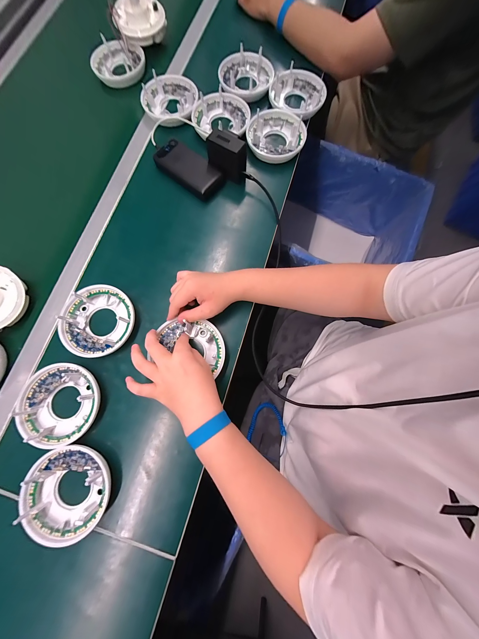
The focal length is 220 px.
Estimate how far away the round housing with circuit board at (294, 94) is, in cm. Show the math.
Opposite edges: (274, 78), (321, 107)
Real size ≈ 13.4 cm
Apparent size = √((321 − 274)² + (107 − 78)²) = 55 px
Depth = focal length × real size / apparent size = 220 × 13.4 / 55 = 53.6 cm
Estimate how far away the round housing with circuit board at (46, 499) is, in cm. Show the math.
Opposite edges: (62, 447), (62, 547)
Real size ≈ 15.8 cm
Apparent size = 547 − 447 = 100 px
Depth = focal length × real size / apparent size = 220 × 15.8 / 100 = 34.8 cm
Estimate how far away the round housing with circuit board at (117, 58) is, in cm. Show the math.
Opposite edges: (90, 55), (143, 73)
Real size ≈ 14.6 cm
Apparent size = √((143 − 90)² + (73 − 55)²) = 56 px
Depth = focal length × real size / apparent size = 220 × 14.6 / 56 = 57.4 cm
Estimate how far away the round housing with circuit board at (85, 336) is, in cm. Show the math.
Opposite edges: (58, 321), (134, 321)
Real size ≈ 14.3 cm
Apparent size = 134 − 58 = 76 px
Depth = focal length × real size / apparent size = 220 × 14.3 / 76 = 41.4 cm
